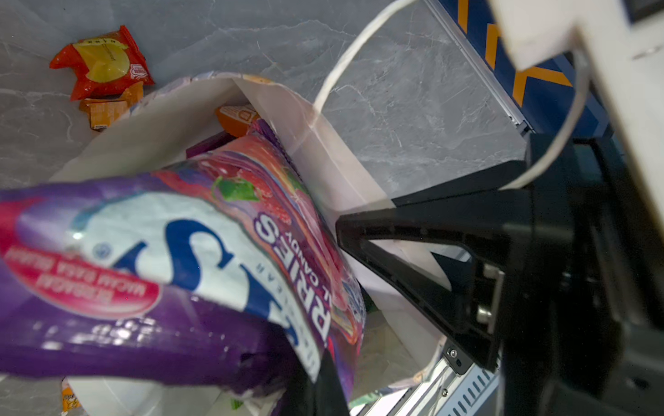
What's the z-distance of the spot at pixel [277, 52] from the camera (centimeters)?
43.1

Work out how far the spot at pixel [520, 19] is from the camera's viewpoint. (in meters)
0.069

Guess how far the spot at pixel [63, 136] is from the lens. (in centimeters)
34.9

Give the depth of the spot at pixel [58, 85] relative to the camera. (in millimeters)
352

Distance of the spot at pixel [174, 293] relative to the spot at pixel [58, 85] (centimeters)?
44.9

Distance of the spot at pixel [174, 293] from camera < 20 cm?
yes

